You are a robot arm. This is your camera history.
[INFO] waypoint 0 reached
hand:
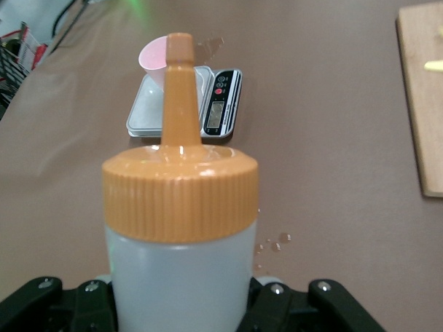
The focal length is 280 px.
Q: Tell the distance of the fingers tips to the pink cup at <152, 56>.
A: 372 mm from the fingertips.
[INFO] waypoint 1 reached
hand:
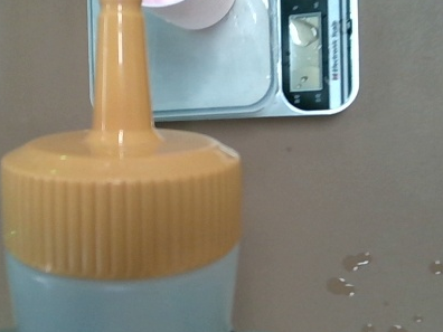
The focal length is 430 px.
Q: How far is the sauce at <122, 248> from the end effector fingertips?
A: About 89 mm.
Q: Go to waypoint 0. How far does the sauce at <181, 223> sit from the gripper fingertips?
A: The sauce at <181, 223> is 84 mm away.
